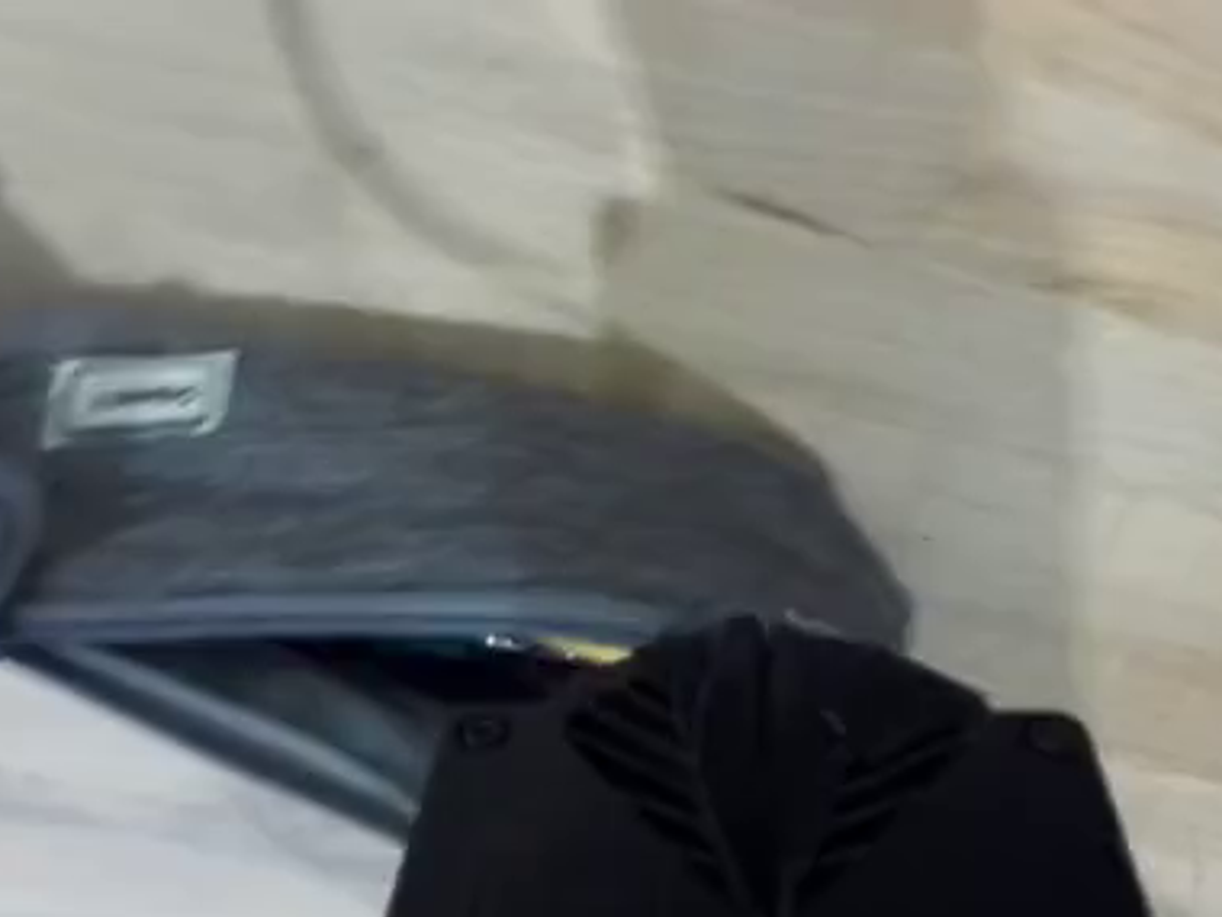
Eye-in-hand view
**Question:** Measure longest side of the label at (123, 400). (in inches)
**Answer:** 1.5

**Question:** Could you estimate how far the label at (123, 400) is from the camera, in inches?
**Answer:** 9.8

